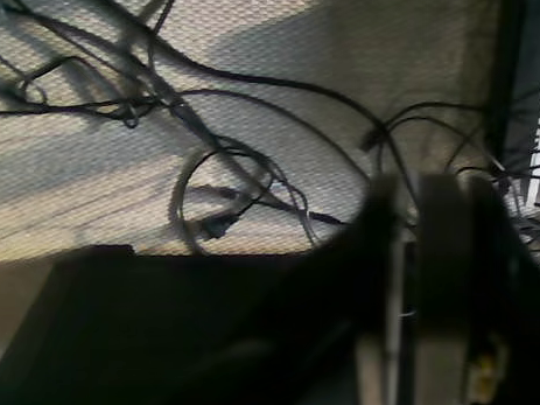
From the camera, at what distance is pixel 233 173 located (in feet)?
2.63

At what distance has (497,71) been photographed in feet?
2.13

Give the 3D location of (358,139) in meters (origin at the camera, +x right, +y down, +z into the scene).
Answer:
(0.104, -0.073, 0.738)

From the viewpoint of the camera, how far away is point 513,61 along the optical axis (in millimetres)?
624

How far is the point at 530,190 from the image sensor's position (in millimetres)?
728

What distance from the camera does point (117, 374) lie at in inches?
28.25

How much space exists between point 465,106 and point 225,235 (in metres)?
0.36

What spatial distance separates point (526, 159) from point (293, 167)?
0.27 metres

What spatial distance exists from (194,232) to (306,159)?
196 mm

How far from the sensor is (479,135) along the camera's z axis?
2.291 ft

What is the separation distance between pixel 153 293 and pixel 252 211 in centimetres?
15.5

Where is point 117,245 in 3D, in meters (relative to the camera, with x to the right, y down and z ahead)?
(-0.194, 0.060, 0.909)

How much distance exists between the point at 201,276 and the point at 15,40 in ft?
1.06

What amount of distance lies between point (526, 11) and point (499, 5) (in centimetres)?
3.6

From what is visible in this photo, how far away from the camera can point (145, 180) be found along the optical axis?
0.84 m

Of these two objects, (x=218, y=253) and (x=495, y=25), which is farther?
(x=218, y=253)

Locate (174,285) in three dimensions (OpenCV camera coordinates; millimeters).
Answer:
(-113, 104, 827)

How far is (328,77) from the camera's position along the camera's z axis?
70.5 cm

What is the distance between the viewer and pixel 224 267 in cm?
84.3
